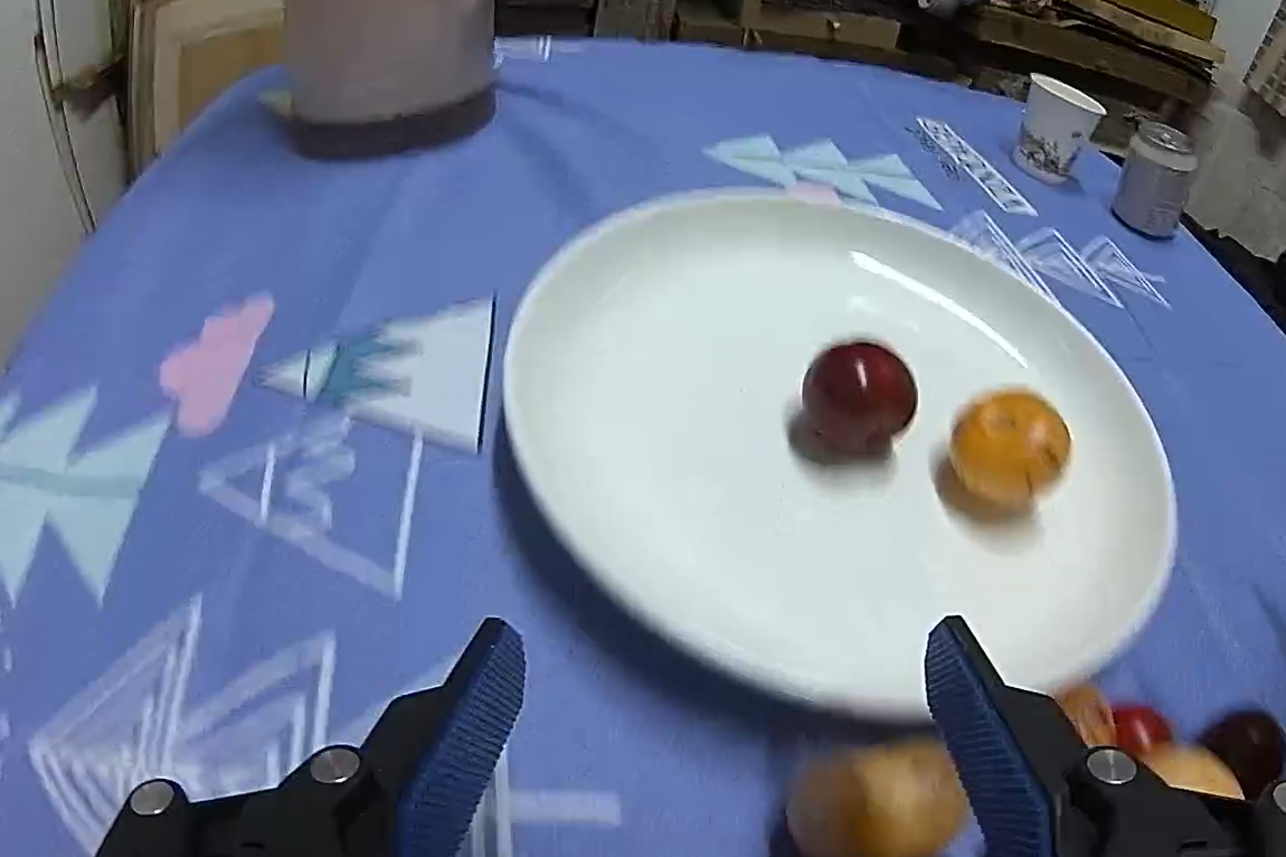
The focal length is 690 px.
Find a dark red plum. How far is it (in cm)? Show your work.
Position in the image: (857, 395)
Edges: (858, 340), (858, 460)
Apparent span = 460 − 340 = 120 px
Actual span ≈ 4.2 cm
Distance = focal length × actual span / apparent span = 690 × 4.2 / 120 = 24.1 cm
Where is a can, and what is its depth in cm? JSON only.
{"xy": [1152, 179], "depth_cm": 46.5}
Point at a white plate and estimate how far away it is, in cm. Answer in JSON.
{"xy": [680, 517], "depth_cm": 22.2}
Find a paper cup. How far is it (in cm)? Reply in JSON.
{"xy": [1058, 125], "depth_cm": 49.3}
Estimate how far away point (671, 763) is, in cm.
17.2
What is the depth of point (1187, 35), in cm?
117.1
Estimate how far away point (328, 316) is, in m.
0.271
